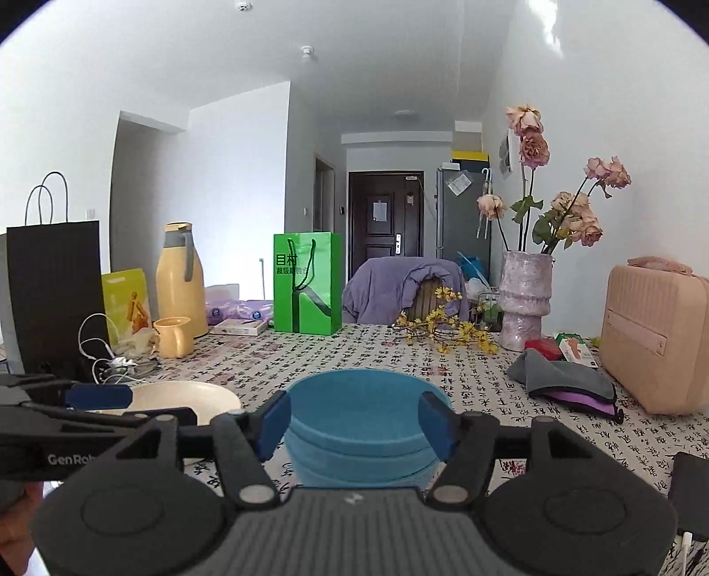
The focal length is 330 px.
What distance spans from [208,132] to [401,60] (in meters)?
2.106

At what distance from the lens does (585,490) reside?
0.048 metres

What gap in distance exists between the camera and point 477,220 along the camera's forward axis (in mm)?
2929

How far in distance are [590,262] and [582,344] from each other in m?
0.520

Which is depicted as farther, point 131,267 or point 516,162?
point 131,267

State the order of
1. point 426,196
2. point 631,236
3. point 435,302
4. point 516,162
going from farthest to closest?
point 426,196 → point 516,162 → point 435,302 → point 631,236

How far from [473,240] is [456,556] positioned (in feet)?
10.722

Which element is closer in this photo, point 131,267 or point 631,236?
point 631,236

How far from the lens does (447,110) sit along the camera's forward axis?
3145 mm

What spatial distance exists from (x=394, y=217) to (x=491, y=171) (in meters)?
2.180

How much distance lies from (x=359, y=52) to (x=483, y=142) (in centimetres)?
173.9

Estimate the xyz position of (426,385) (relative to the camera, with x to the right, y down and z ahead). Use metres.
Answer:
(0.067, 0.062, 0.305)

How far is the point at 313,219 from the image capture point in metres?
3.636

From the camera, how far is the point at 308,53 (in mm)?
2025

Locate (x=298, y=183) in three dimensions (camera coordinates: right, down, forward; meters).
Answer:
(-0.584, -1.398, 3.144)

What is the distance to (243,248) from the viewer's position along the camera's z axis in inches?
119.99

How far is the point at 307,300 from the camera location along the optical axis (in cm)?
83.4

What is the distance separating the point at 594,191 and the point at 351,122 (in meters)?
3.761

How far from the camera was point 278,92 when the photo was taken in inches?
103.45

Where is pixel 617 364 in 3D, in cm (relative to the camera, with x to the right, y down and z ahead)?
(49.8, 8.4, 47.5)

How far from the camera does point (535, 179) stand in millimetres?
1475

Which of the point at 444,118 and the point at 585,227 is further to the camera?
the point at 444,118

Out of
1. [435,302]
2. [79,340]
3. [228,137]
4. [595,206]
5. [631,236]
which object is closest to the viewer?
[79,340]
